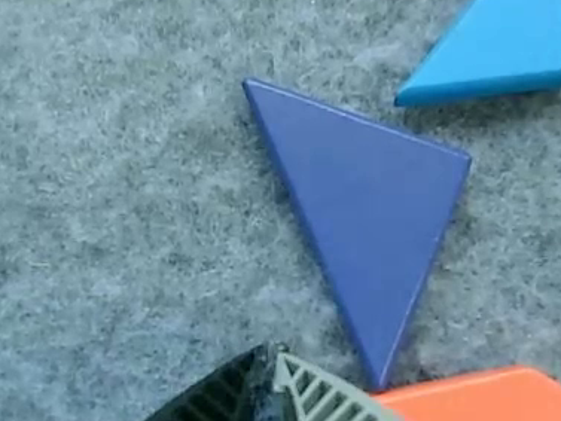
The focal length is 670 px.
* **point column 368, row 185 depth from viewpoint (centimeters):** 12.7
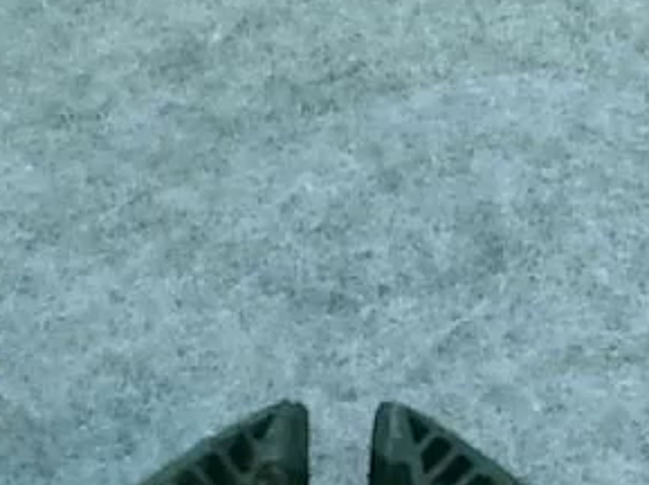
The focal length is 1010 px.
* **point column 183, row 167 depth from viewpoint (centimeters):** 19.1
